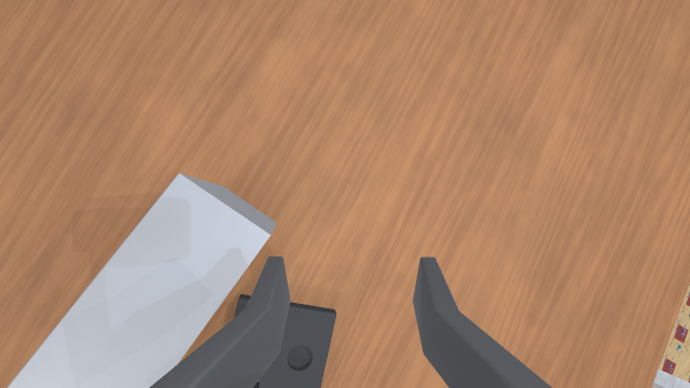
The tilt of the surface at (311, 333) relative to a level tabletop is 0°.
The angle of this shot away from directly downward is 11°.
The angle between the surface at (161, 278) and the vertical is 90°.
